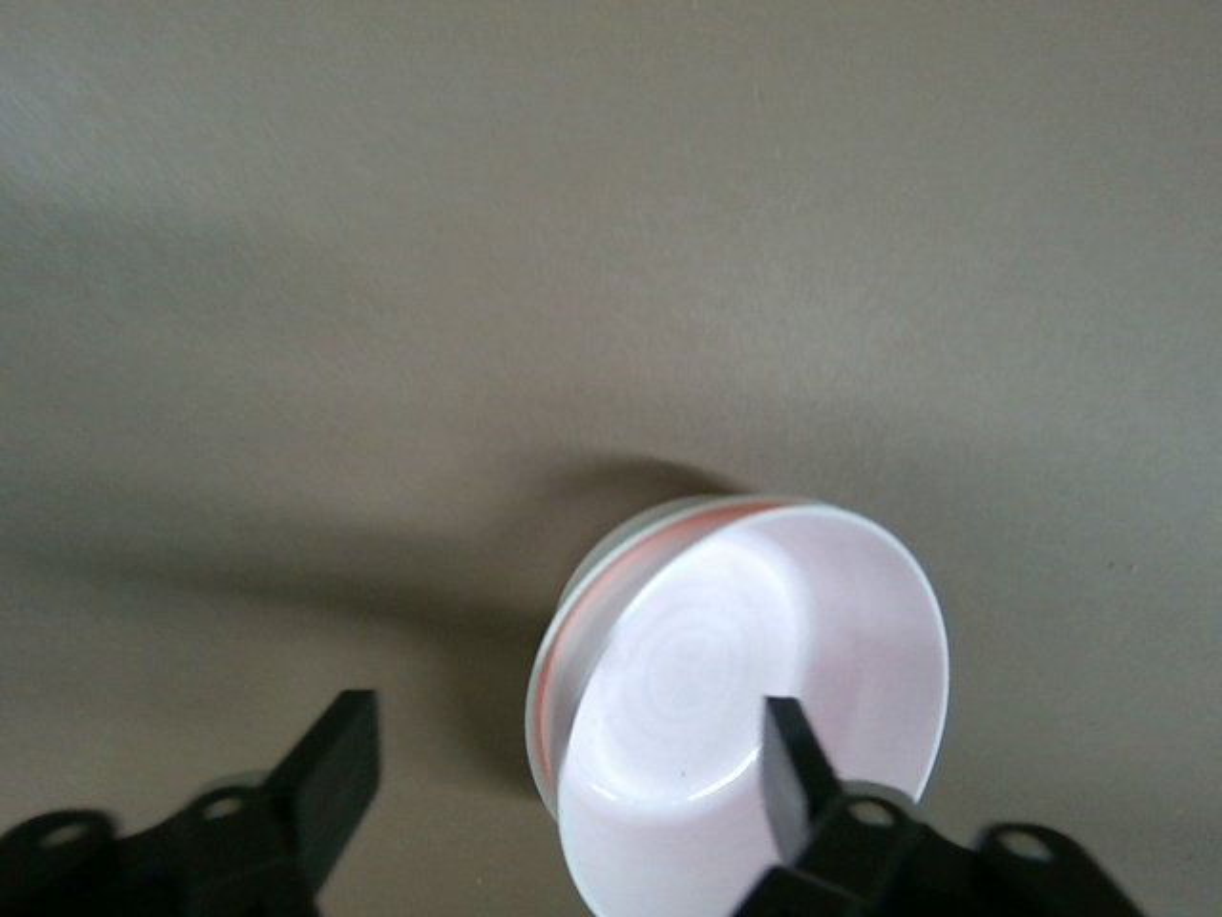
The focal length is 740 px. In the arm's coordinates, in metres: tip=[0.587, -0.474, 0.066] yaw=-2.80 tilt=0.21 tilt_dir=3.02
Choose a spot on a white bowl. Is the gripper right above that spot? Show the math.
White bowl: at (556, 661)
Spot straight below the gripper: (564, 722)
Offset right in the image ~ 0.000 m
Offset up in the image ~ 0.009 m
Image right, in the arm's axes = (cos(yaw), sin(yaw)) = (cos(-2.80), sin(-2.80)) = (-0.942, -0.335)
Image up, in the arm's axes = (-sin(yaw), cos(yaw)) = (0.335, -0.942)
Move = offset right * image right + offset up * image up = 0.000 * (-0.942, -0.335) + 0.009 * (0.335, -0.942) = (0.003, -0.008) m
New position = tip + move = (0.587, -0.474) + (0.003, -0.008) = (0.590, -0.482) m
Distance to move = sqrt(0.003**2 + (-0.008)**2) = 0.009 m
Lined up (within 0.02 m)? 0.009 < 0.02, so yes
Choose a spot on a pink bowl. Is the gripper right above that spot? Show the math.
Pink bowl: at (764, 631)
Spot straight below the gripper: (564, 722)
Offset right in the image ~ 0.067 m
Offset up in the image ~ -0.002 m
Image right, in the arm's axes = (cos(yaw), sin(yaw)) = (cos(-2.80), sin(-2.80)) = (-0.942, -0.335)
Image up, in the arm's axes = (-sin(yaw), cos(yaw)) = (0.335, -0.942)
Move = offset right * image right + offset up * image up = 0.067 * (-0.942, -0.335) + (-0.002) * (0.335, -0.942) = (-0.064, -0.021) m
New position = tip + move = (0.587, -0.474) + (-0.064, -0.021) = (0.523, -0.495) m
Distance to move = sqrt((-0.064)**2 + (-0.021)**2) = 0.067 m
Lined up (within 0.02 m)? 0.067 >= 0.02, so no
